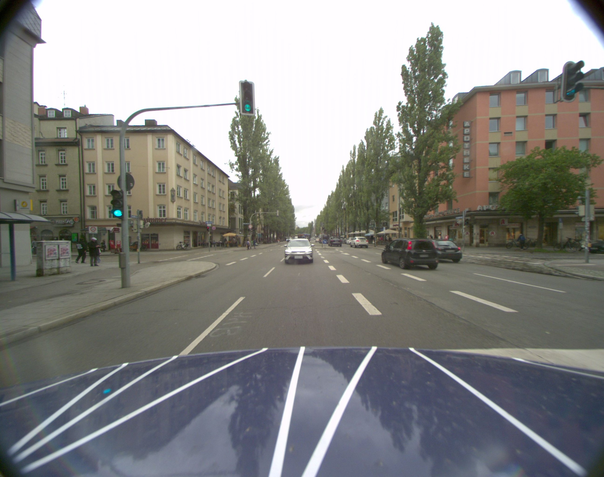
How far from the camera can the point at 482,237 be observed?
3013 cm

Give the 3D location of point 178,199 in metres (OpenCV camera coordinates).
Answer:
(-17.28, -5.66, 29.43)

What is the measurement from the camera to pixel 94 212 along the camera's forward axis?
97.0 ft

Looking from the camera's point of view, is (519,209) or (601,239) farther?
(601,239)

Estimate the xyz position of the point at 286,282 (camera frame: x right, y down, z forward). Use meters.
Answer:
(-0.63, 1.60, 8.06)

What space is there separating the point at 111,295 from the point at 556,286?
47.5 feet

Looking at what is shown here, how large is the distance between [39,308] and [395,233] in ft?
171

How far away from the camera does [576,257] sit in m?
15.0

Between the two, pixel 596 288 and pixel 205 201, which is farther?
pixel 205 201

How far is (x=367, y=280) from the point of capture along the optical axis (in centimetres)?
807

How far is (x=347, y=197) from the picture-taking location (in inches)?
2608

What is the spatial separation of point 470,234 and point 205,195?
40598 mm

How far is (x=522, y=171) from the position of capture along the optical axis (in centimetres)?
1945

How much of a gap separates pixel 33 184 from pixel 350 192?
61.7 m

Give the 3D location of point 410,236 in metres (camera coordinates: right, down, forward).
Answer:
(21.70, -0.86, 42.94)

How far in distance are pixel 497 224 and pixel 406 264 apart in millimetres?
23973

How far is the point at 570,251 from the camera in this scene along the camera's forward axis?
2097 cm

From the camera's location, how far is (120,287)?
758 cm

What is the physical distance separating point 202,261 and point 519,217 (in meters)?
33.1

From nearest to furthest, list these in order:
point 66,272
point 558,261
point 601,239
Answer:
point 66,272, point 558,261, point 601,239

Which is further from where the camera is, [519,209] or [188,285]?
[519,209]

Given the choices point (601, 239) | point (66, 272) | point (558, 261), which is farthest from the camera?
point (601, 239)

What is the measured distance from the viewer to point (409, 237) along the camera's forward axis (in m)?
43.1
